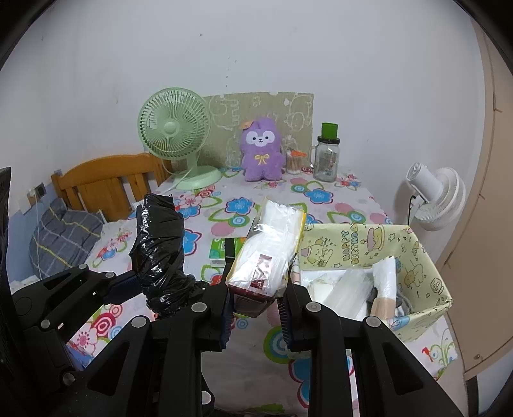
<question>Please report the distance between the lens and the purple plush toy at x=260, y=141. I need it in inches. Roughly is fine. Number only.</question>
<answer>23</answer>
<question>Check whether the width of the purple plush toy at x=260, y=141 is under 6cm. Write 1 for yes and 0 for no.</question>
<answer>0</answer>
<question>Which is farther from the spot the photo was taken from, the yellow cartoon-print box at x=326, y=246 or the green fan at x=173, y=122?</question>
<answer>green fan</answer>
